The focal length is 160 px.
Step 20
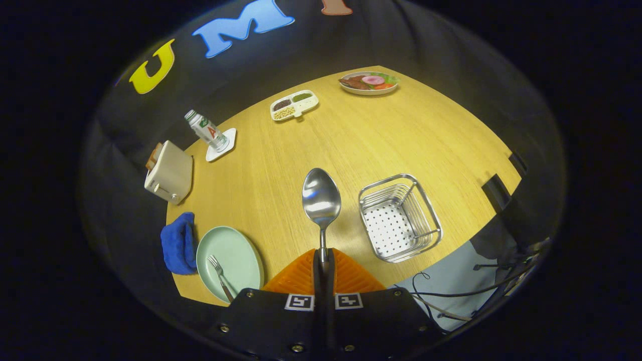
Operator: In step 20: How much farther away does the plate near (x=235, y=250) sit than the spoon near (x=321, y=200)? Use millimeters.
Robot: 117
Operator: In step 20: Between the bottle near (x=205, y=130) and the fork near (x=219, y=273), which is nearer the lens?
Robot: fork
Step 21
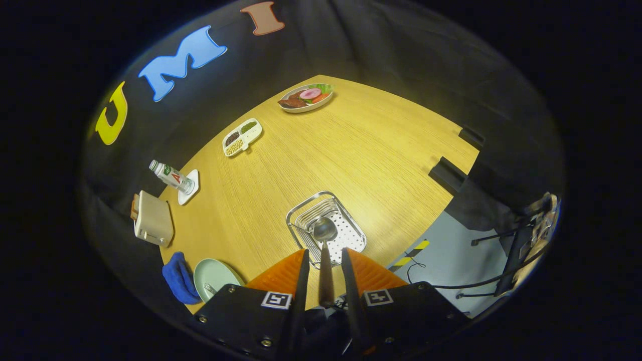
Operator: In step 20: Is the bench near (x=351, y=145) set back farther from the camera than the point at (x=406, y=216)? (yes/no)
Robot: yes
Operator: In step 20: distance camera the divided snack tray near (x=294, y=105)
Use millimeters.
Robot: 470
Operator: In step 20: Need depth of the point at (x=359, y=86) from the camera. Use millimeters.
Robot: 431
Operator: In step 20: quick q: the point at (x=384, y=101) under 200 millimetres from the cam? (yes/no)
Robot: no
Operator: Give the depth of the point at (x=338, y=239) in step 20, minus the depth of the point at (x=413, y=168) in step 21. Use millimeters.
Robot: -50
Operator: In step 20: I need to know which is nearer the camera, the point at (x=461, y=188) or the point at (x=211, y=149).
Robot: point at (x=461, y=188)
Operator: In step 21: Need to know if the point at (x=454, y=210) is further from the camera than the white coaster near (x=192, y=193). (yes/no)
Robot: yes
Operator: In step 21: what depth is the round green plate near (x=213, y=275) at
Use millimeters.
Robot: 273
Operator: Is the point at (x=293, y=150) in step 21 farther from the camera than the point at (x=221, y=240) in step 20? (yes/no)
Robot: yes
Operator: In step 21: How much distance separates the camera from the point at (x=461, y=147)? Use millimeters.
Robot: 297
